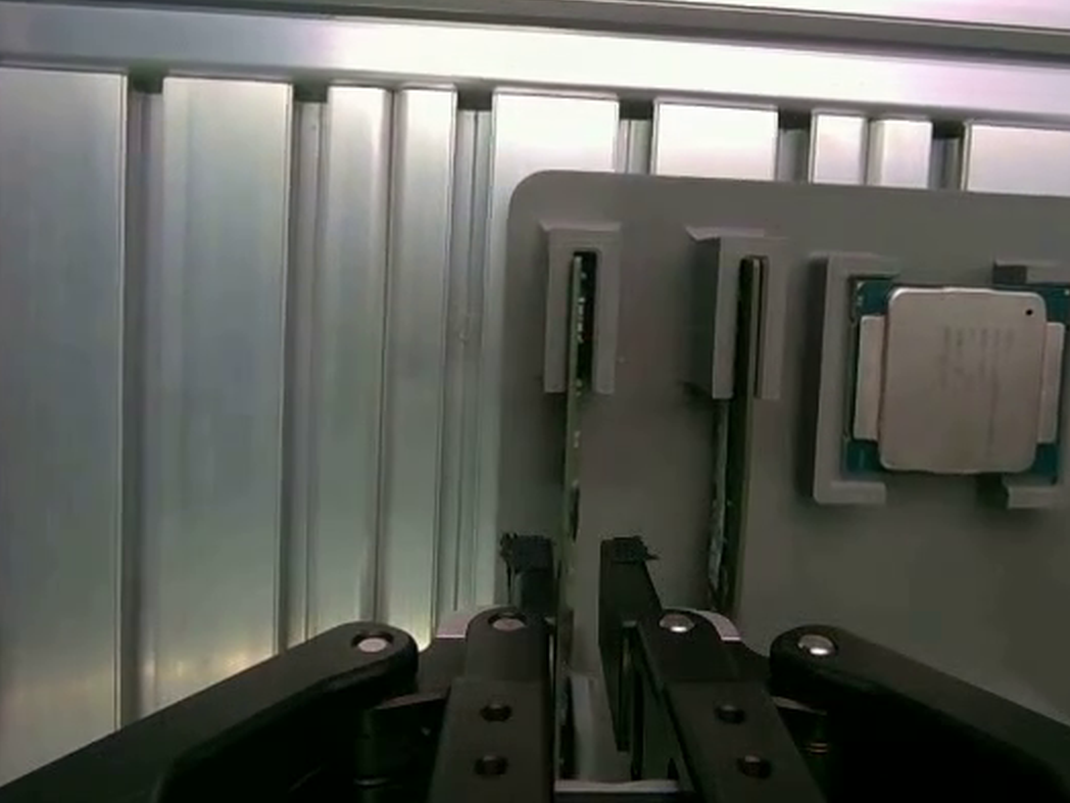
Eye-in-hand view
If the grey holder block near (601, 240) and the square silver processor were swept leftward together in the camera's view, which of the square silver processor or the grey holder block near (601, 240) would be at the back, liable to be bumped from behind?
The square silver processor.
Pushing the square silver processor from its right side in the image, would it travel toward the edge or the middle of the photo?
The middle.
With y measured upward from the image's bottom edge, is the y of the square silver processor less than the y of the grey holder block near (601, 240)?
Yes.
